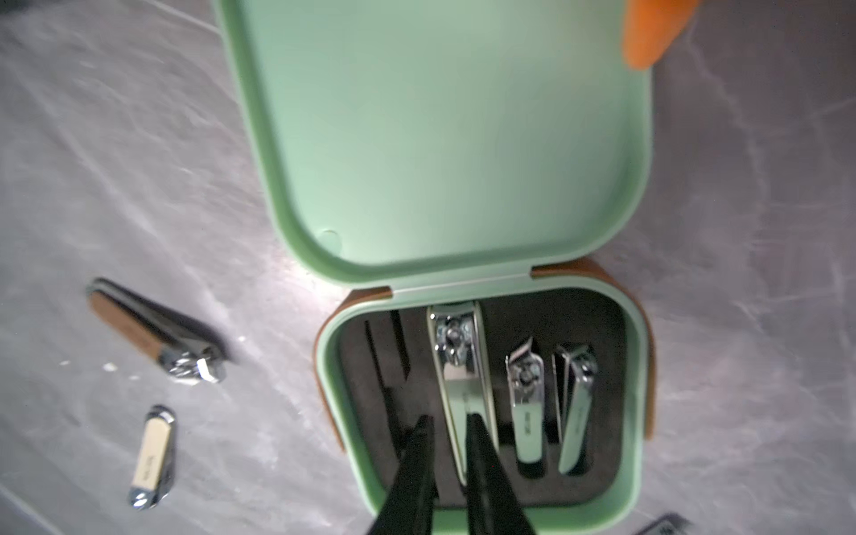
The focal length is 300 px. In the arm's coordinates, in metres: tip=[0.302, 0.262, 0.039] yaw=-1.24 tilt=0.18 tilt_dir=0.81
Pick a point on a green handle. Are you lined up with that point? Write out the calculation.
Green handle: at (457, 351)
Going straight down, the gripper lands at: (439, 395)
Error right in the image ≈ 0.006 m
Error up in the image ≈ 0.018 m
Image right, in the arm's axes = (cos(yaw), sin(yaw)) = (cos(-1.24), sin(-1.24)) = (0.325, -0.946)
Image up, in the arm's axes = (-sin(yaw), cos(yaw)) = (0.946, 0.325)
Move = error right × image right + error up × image up = 0.006 × (0.325, -0.946) + 0.018 × (0.946, 0.325) = (0.019, 0.000) m
New position = tip + move = (0.302, 0.262) + (0.019, 0.000) = (0.321, 0.262) m
Length of the move = √(0.019² + 0.000²) = 0.019 m
Lined up (within 0.02 m)? 0.019 < 0.02, so yes
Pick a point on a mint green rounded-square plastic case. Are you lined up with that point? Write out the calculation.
Mint green rounded-square plastic case: at (445, 138)
Going straight down, the gripper lands at: (439, 395)
Error right in the image ≈ 0.001 m
Error up in the image ≈ 0.083 m
Image right, in the arm's axes = (cos(yaw), sin(yaw)) = (cos(-1.24), sin(-1.24)) = (0.325, -0.946)
Image up, in the arm's axes = (-sin(yaw), cos(yaw)) = (0.946, 0.325)
Move = error right × image right + error up × image up = 0.001 × (0.325, -0.946) + 0.083 × (0.946, 0.325) = (0.079, 0.026) m
New position = tip + move = (0.302, 0.262) + (0.079, 0.026) = (0.381, 0.288) m
Length of the move = √(0.079² + 0.026²) = 0.083 m
Lined up (within 0.02 m)? 0.083 ≥ 0.02, so no
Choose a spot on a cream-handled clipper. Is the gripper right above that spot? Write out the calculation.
Cream-handled clipper: at (152, 455)
Going straight down, the gripper lands at: (439, 395)
Error right in the image ≈ -0.140 m
Error up in the image ≈ -0.051 m
Image right, in the arm's axes = (cos(yaw), sin(yaw)) = (cos(-1.24), sin(-1.24)) = (0.325, -0.946)
Image up, in the arm's axes = (-sin(yaw), cos(yaw)) = (0.946, 0.325)
Move = error right × image right + error up × image up = -0.140 × (0.325, -0.946) + (-0.051) × (0.946, 0.325) = (-0.094, 0.116) m
New position = tip + move = (0.302, 0.262) + (-0.094, 0.116) = (0.208, 0.378) m
Length of the move = √((-0.094)² + 0.116²) = 0.149 m
Lined up (within 0.02 m)? 0.149 ≥ 0.02, so no
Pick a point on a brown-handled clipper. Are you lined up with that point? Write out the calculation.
Brown-handled clipper: at (152, 332)
Going straight down, the gripper lands at: (439, 395)
Error right in the image ≈ -0.115 m
Error up in the image ≈ 0.016 m
Image right, in the arm's axes = (cos(yaw), sin(yaw)) = (cos(-1.24), sin(-1.24)) = (0.325, -0.946)
Image up, in the arm's axes = (-sin(yaw), cos(yaw)) = (0.946, 0.325)
Move = error right × image right + error up × image up = -0.115 × (0.325, -0.946) + 0.016 × (0.946, 0.325) = (-0.022, 0.114) m
New position = tip + move = (0.302, 0.262) + (-0.022, 0.114) = (0.280, 0.376) m
Length of the move = √((-0.022)² + 0.114²) = 0.116 m
Lined up (within 0.02 m)? 0.116 ≥ 0.02, so no
